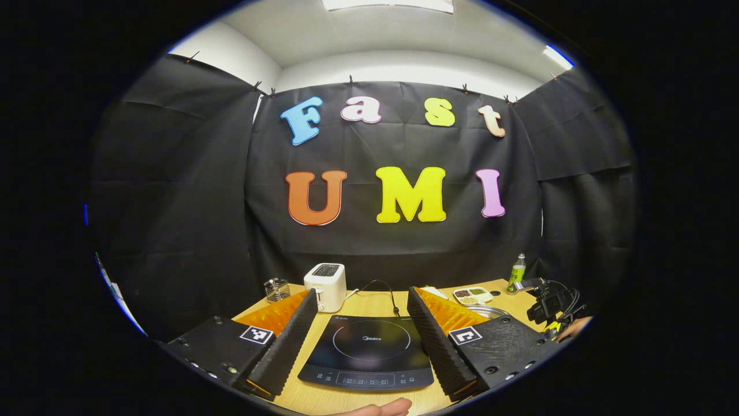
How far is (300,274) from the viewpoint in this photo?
88.5 centimetres

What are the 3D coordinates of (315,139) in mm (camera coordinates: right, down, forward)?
(-290, -446, 923)

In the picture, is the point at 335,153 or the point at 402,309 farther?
the point at 335,153

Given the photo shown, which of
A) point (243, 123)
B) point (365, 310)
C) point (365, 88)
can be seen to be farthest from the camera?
point (365, 88)

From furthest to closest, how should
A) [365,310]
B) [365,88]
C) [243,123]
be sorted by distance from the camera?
[365,88]
[243,123]
[365,310]

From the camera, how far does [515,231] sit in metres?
0.885

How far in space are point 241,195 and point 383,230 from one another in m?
0.797

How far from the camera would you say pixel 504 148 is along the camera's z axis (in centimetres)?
89.1

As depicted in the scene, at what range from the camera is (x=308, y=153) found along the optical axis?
919mm

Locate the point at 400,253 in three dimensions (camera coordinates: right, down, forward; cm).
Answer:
(16.5, 24.6, 89.0)

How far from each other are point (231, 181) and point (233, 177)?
0.031m

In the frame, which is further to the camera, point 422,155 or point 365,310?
point 422,155

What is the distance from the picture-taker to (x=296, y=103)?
926 millimetres

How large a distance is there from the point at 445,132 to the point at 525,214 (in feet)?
2.557

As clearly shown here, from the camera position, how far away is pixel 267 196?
2.940ft

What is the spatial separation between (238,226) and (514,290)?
4.558ft

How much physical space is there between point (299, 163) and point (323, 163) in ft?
0.434

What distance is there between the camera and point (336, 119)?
36.56 inches

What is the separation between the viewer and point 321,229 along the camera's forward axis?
90.2 cm

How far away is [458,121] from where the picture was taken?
3.030ft

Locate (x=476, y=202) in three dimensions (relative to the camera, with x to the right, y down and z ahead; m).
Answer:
(0.603, -0.051, 0.900)

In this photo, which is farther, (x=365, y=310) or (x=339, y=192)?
(x=339, y=192)

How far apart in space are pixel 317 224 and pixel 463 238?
2.552 ft
